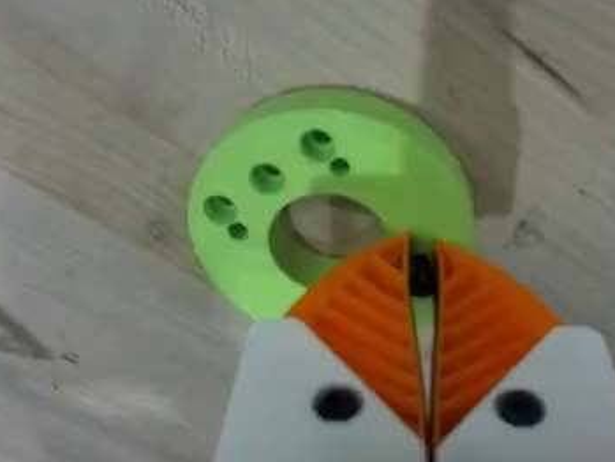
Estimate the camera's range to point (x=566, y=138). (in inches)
About 7.3 inches.
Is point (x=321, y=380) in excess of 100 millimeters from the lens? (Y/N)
Y.
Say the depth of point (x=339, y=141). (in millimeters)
About 181 millimeters.
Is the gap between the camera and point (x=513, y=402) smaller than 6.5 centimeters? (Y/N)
N.
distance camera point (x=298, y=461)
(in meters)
About 0.126 meters.
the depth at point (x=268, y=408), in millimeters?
About 140 millimeters.
